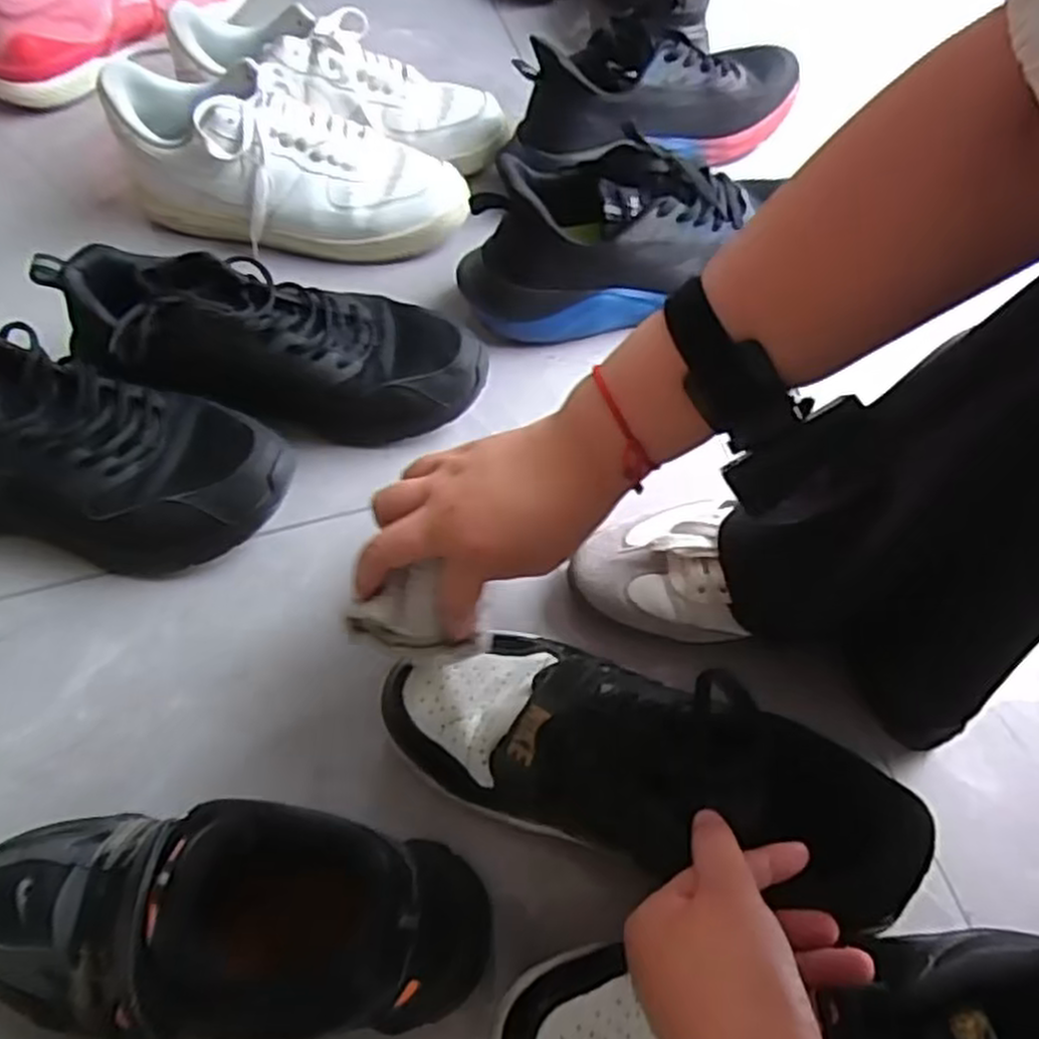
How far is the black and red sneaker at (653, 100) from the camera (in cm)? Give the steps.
Edge pixels: (513, 62), (798, 62)
Actual size parallel to the image plane ≈ 26.4 cm
Size in pixels = 798 − 513 = 285 px
Focal length ≈ 780 px
Distance = focal length × actual size ÷ size in pixels = 780 × 26.4 ÷ 285 = 72.3 cm
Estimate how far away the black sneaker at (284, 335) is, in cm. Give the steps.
Edge pixels: (28, 270), (479, 397)
Actual size parallel to the image plane ≈ 33.9 cm
Size in pixels = √((479 − 28)² + (397 − 270)²) = 469 px
Distance = focal length × actual size ÷ size in pixels = 780 × 33.9 ÷ 469 = 56.4 cm
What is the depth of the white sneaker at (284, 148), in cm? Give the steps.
Edge pixels: (109, 125), (469, 200)
Actual size parallel to the image plane ≈ 31.9 cm
Size in pixels = √((469 − 109)² + (200 − 125)²) = 368 px
Distance = focal length × actual size ÷ size in pixels = 780 × 31.9 ÷ 368 = 67.6 cm
